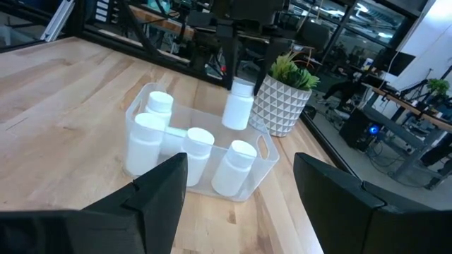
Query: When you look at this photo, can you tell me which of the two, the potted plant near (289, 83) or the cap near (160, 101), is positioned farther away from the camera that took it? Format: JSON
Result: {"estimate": "potted plant"}
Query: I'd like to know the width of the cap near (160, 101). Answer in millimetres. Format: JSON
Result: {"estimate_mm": 33}
